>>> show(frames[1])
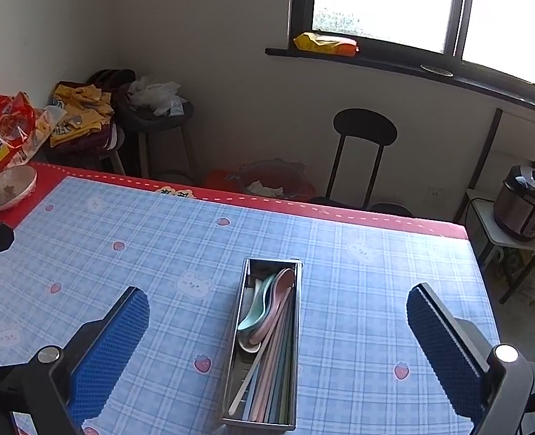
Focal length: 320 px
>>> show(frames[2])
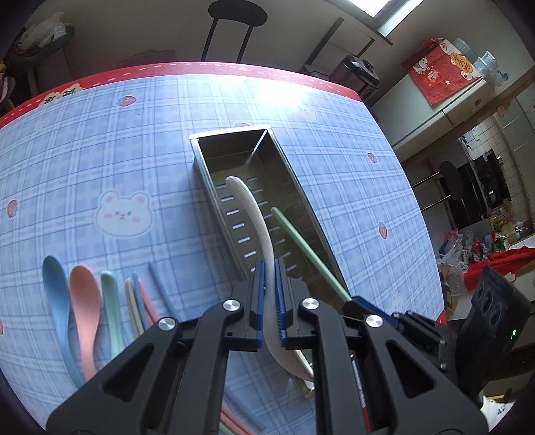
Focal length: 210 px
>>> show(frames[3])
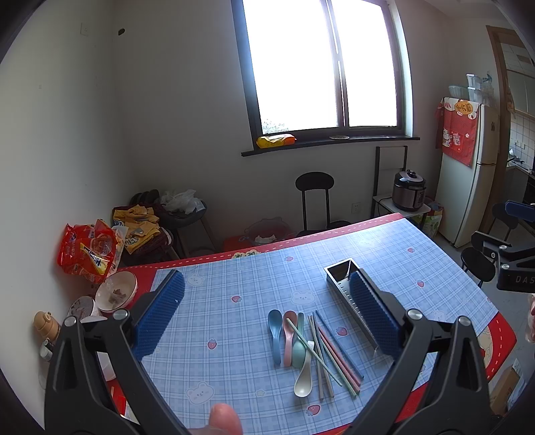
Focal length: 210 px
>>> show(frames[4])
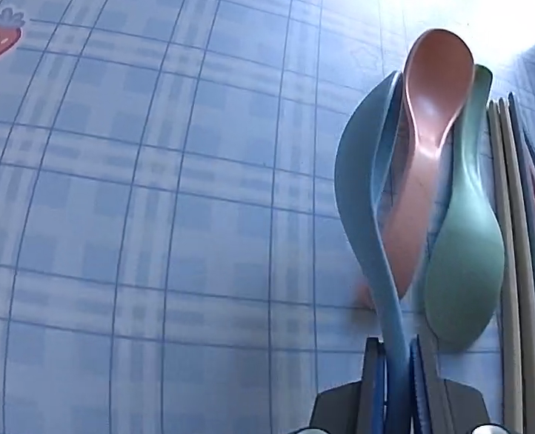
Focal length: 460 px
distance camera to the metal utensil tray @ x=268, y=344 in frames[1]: 457 millimetres
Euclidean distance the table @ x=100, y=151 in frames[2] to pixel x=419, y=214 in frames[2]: 602 millimetres
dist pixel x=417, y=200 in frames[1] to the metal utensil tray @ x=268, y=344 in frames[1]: 1291 millimetres
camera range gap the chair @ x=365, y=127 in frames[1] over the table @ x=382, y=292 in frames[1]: 578 millimetres
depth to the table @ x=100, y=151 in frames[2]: 177 millimetres
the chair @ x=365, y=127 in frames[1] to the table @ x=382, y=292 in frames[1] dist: 763 millimetres
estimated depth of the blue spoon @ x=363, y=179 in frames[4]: 123 millimetres
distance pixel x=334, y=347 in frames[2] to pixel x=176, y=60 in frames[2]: 1175 millimetres
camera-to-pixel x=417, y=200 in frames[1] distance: 1473 millimetres
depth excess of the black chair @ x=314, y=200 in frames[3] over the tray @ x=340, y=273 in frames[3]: 923 millimetres
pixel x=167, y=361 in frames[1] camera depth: 430 millimetres
